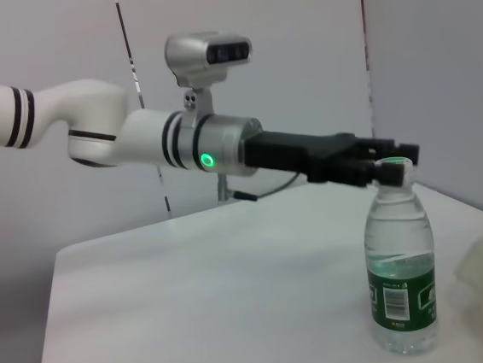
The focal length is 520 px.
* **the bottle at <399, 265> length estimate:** 7.1 inches
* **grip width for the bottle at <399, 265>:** 2.3 inches
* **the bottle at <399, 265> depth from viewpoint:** 17.4 inches
